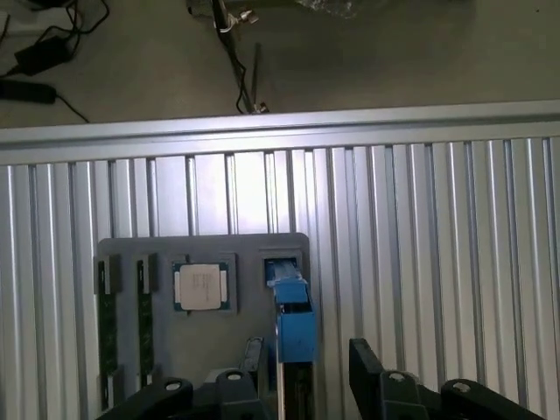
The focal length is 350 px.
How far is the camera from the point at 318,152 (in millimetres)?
343

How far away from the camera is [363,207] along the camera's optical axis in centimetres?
34.1

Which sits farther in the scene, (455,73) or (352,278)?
(455,73)

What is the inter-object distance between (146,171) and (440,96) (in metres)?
1.14

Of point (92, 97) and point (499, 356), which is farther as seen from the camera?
point (92, 97)

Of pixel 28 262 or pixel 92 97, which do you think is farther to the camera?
pixel 92 97

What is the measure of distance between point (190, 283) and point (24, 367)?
19.3cm

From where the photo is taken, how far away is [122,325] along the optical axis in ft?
1.09

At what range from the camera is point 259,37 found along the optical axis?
1.19 metres

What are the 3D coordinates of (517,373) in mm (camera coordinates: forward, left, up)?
(338, -237, -158)

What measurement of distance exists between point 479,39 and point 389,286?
1.24m

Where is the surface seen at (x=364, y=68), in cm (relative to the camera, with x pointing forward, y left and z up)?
(118.0, -29.3, 50.1)

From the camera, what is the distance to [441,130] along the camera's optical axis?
1.127 feet

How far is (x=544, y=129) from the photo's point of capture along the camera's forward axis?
13.59 inches

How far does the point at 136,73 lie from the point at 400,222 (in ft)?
3.81

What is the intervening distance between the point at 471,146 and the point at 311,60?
3.143ft

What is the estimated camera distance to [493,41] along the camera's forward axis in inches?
46.69

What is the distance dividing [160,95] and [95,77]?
23.8cm

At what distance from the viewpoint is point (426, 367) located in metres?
0.34

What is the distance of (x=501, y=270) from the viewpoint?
34.0 cm

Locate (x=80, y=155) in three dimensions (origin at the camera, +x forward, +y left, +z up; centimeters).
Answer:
(34.1, 19.9, 5.9)
